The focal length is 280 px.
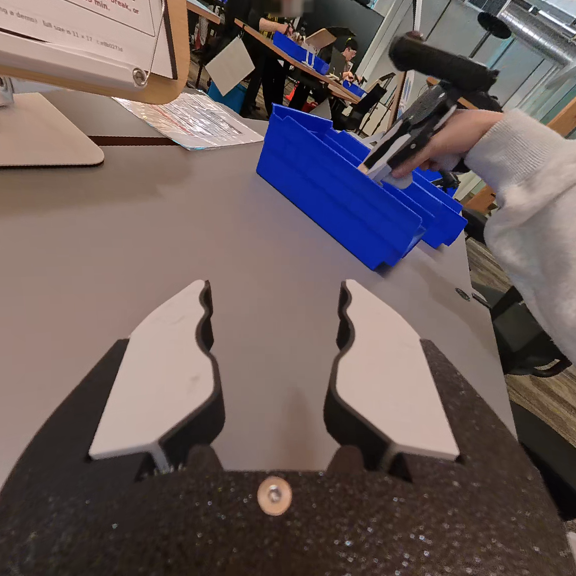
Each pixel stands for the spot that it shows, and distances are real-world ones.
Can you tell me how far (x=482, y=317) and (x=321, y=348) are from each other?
1.379ft

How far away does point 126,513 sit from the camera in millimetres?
43

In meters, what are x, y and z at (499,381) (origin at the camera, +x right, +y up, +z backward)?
(0.289, -0.131, -0.388)

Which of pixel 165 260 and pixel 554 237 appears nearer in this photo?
pixel 165 260

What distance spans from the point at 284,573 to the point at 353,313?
7.5 centimetres

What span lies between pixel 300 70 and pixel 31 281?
11.768ft

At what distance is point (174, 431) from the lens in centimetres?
6.0

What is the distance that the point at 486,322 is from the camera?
51.8cm

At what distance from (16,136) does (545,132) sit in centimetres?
55.8

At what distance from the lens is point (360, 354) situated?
8.4 centimetres

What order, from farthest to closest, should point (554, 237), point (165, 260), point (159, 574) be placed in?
point (554, 237)
point (165, 260)
point (159, 574)

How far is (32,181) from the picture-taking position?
24.1cm

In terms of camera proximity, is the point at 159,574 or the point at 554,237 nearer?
the point at 159,574

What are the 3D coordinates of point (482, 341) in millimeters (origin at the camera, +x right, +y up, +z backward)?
(308, -90, -454)

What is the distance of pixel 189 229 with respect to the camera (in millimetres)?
300

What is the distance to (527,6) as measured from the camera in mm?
4630

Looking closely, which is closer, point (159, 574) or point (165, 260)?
point (159, 574)

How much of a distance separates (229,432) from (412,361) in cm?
13.8

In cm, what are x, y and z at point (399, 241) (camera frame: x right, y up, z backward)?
(15.3, 6.2, -40.0)

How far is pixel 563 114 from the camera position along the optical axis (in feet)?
9.59

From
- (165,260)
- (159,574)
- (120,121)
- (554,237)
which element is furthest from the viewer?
(120,121)

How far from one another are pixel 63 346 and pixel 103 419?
0.14 m

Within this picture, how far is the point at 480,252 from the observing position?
14.378 ft
